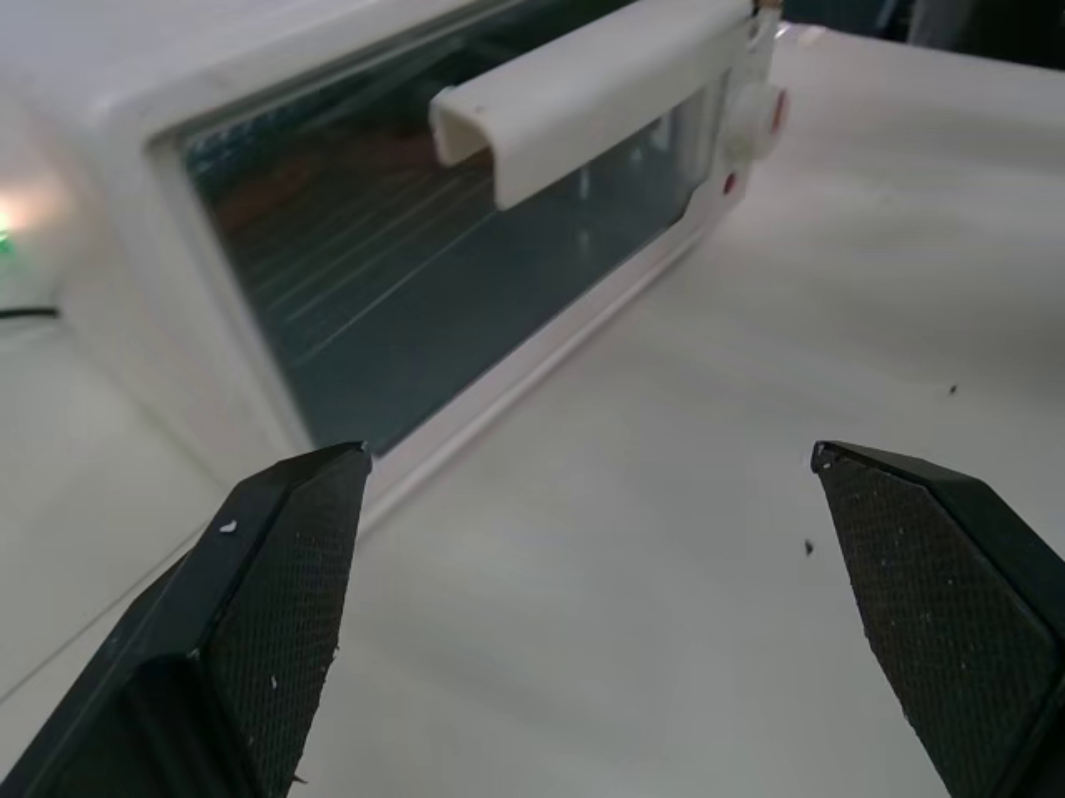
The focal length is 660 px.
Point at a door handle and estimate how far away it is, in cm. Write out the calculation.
Pixel: (583, 100)
Opposite edges: (572, 32), (621, 140)
Size in the image = √((621 - 572)² + (140 - 32)²) = 119 px
True size ≈ 3.3 cm
Depth = focal length × true size / size in the image = 660 × 3.3 / 119 = 18.3 cm
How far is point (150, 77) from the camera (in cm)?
13.2
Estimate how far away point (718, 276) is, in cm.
36.5
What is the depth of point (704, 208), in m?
0.358
